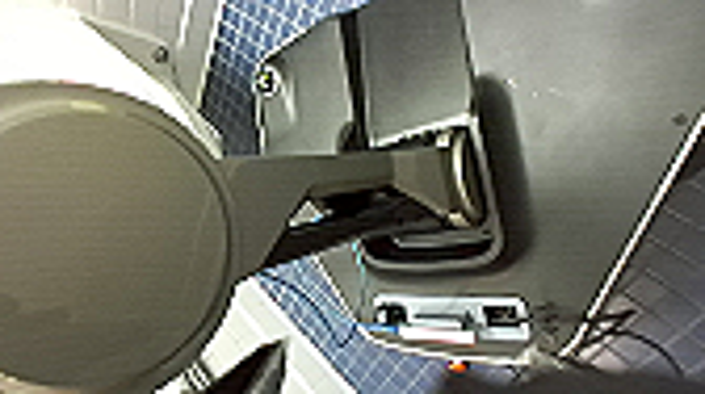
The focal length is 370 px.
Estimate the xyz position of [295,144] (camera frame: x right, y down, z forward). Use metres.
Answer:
(-0.085, -0.102, 0.669)

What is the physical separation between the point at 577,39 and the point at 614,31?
0.107 feet

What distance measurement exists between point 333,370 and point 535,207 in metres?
0.922

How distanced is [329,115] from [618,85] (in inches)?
15.37

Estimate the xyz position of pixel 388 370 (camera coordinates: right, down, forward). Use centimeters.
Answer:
(12.7, 47.6, 101.7)

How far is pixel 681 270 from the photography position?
23.99 inches

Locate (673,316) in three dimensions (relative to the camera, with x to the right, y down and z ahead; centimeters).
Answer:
(57.0, 20.1, 62.6)

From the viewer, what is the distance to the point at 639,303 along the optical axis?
0.649 m

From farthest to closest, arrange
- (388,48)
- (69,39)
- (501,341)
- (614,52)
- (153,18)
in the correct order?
1. (153,18)
2. (69,39)
3. (388,48)
4. (501,341)
5. (614,52)

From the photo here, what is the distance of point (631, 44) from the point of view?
36.2 centimetres

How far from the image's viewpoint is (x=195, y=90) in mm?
1299

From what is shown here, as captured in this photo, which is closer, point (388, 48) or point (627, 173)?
point (627, 173)

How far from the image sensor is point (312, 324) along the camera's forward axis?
3.825ft

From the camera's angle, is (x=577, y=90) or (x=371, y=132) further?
(x=371, y=132)

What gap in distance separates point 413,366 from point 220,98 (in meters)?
1.039

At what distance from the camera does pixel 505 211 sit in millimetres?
460

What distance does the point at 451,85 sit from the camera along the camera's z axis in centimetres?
50.8

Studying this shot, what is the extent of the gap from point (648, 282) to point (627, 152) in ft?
1.326

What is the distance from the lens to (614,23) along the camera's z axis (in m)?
0.367

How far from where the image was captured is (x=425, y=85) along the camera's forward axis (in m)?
0.535

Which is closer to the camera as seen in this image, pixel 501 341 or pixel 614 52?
pixel 614 52

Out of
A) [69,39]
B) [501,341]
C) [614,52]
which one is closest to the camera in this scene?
[614,52]
